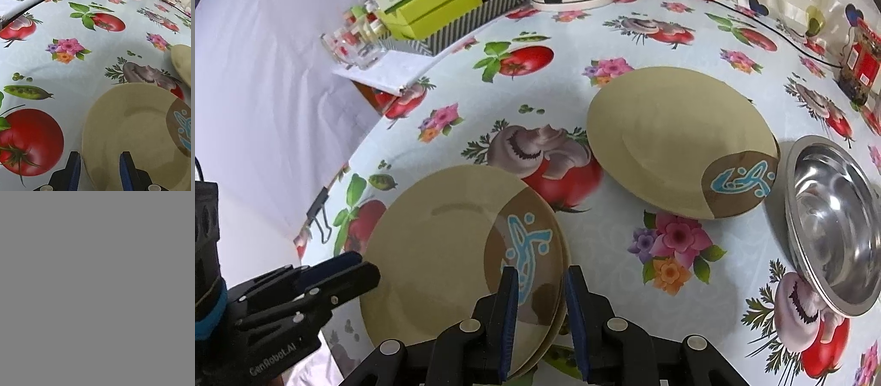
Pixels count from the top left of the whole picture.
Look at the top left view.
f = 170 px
true distance the tablecloth at column 50, row 77 to pixel column 75, row 143: 8.3 cm.
range to the tablecloth at column 50, row 77: 19.1 cm.
sensor-to-pixel column 75, row 143 distance: 15.2 cm.
